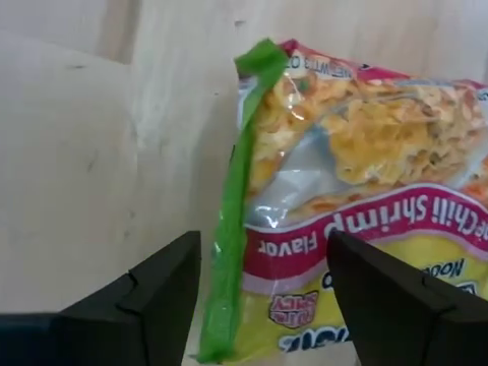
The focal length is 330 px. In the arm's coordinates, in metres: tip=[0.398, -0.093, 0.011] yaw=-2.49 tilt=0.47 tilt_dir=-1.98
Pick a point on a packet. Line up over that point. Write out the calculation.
Packet: at (368, 174)
Spot straight below the gripper: (268, 243)
Error right in the image ≈ 0.025 m
Error up in the image ≈ 0.023 m
Image right, in the arm's axes = (cos(yaw), sin(yaw)) = (cos(-2.49), sin(-2.49)) = (-0.795, -0.606)
Image up, in the arm's axes = (-sin(yaw), cos(yaw)) = (0.606, -0.795)
Move = error right · image right + error up · image up = 0.025 · (-0.795, -0.606) + 0.023 · (0.606, -0.795) = (-0.006, -0.033) m
New position = tip + move = (0.398, -0.093) + (-0.006, -0.033) = (0.392, -0.126) m
Distance to move = √((-0.006)² + (-0.033)²) = 0.034 m
Lined up before moving (within 0.02 m)? 0.034 ≥ 0.02, so no
